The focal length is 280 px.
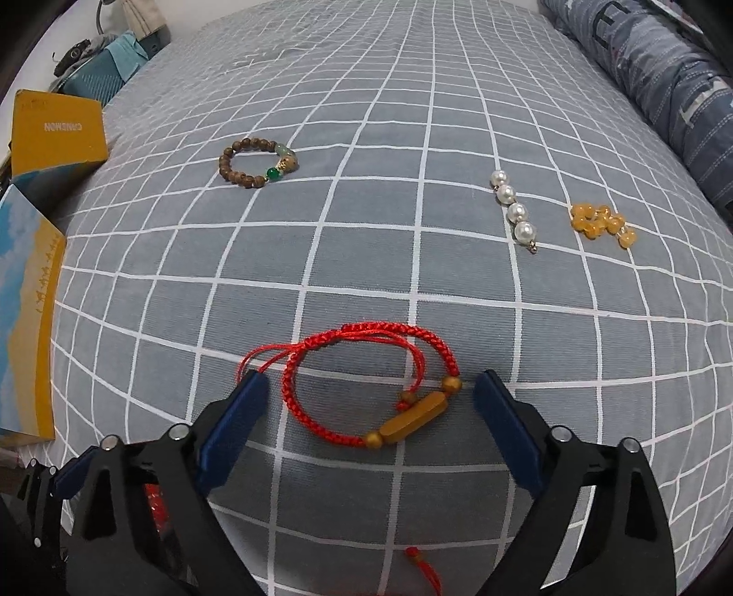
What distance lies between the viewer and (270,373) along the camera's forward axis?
110 millimetres

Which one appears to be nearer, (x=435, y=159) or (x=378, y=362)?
(x=378, y=362)

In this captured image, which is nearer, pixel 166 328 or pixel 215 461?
pixel 215 461

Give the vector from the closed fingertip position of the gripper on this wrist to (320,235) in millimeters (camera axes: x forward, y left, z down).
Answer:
(8, 28, -68)

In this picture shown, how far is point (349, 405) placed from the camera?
4.11 inches

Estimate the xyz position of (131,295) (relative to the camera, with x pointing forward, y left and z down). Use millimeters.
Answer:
(129, 154, -2)

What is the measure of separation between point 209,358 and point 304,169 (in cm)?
12.4

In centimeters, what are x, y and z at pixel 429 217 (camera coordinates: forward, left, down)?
(13.8, -2.8, -4.1)

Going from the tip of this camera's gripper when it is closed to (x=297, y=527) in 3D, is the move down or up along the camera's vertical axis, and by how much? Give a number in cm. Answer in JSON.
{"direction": "down", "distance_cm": 5.7}

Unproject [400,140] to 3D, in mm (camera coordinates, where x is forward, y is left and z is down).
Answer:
(171, -18, -108)

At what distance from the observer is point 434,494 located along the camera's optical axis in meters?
0.089

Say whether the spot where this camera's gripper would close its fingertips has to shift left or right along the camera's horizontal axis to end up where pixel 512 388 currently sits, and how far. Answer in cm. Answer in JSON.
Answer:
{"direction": "right", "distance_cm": 5.6}

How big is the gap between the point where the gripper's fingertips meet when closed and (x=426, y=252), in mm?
63

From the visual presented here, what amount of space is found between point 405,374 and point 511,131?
0.204m

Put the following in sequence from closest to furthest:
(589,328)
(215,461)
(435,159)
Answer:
1. (215,461)
2. (589,328)
3. (435,159)

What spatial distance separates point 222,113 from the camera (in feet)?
0.740

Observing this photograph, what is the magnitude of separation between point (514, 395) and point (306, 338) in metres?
0.090

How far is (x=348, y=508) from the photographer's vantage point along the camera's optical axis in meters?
0.088

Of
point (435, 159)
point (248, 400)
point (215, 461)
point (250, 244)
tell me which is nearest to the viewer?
point (215, 461)

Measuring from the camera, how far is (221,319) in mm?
120

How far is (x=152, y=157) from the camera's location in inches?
8.03

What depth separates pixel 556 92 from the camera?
0.237 m

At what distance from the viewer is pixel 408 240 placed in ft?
0.437

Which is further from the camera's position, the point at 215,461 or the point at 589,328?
the point at 589,328

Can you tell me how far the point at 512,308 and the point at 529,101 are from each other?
26.1 cm

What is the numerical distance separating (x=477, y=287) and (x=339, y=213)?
0.257 feet

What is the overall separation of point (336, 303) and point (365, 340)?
0.83 inches
